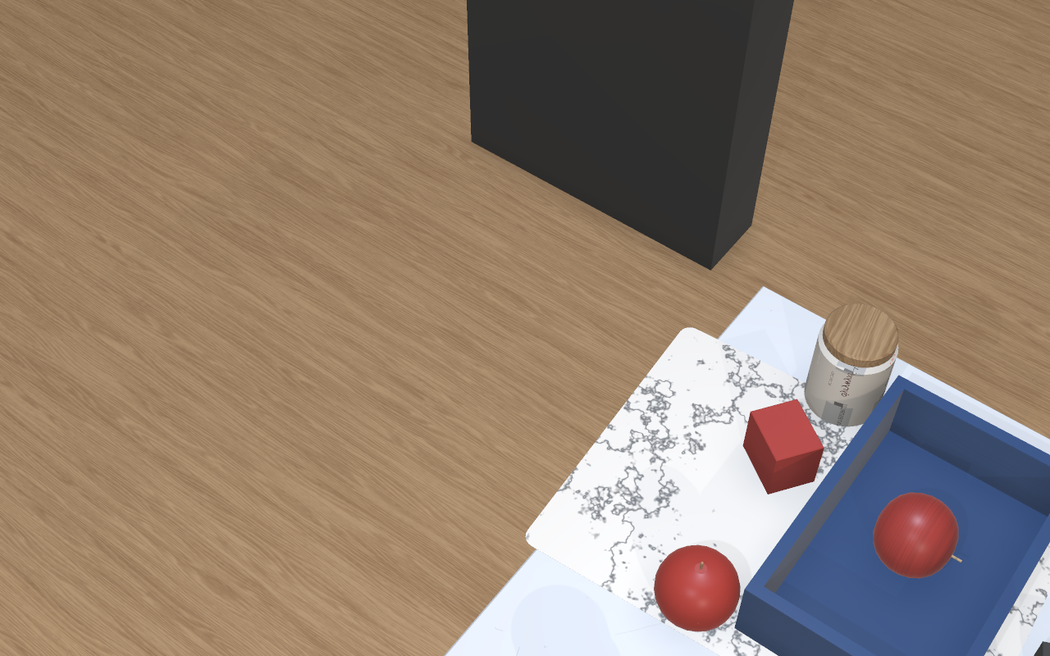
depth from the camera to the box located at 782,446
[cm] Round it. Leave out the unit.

138

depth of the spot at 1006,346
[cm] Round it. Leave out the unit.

264

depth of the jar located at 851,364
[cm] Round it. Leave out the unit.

139

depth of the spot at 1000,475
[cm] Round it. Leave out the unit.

140

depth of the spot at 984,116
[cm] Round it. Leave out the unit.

304

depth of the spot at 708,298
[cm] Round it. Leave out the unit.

271

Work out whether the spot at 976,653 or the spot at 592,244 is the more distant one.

spot at 592,244

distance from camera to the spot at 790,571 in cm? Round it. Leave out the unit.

135

